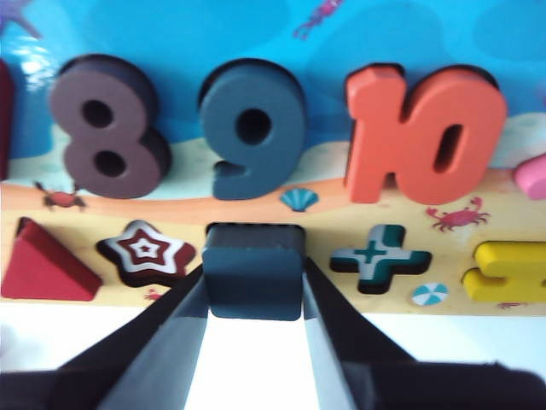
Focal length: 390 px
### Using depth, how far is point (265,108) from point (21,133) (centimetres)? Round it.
The distance is about 7 centimetres.

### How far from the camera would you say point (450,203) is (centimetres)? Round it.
Its depth is about 12 centimetres.

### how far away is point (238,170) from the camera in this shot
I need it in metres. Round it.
Roughly 0.11 metres.

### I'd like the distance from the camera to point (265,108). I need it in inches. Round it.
I'd estimate 4 inches.

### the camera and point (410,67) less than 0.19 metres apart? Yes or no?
Yes.

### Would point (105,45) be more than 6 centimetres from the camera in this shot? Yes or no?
Yes.

